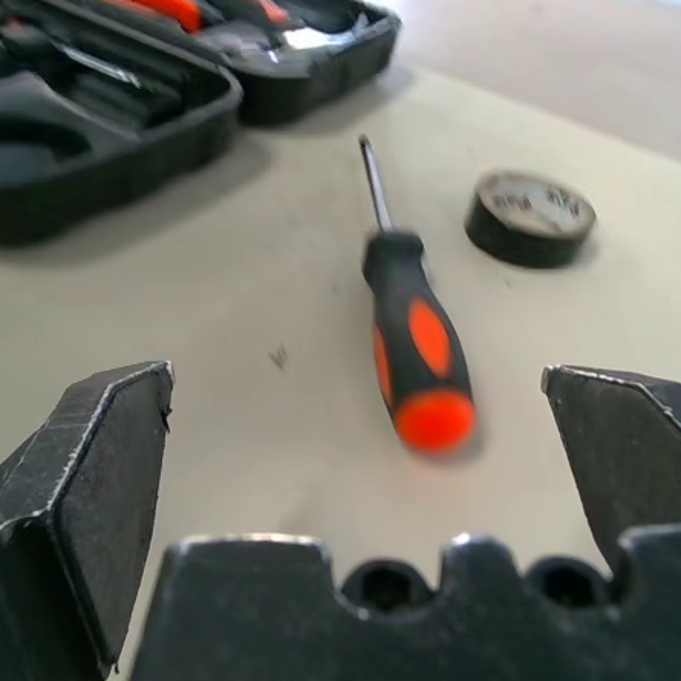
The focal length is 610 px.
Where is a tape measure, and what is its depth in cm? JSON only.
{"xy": [530, 221], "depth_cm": 24.3}
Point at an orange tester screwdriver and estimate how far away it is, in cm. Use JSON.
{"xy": [424, 381], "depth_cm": 17.5}
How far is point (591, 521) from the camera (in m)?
0.088
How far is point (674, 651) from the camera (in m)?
0.047
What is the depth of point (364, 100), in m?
0.330
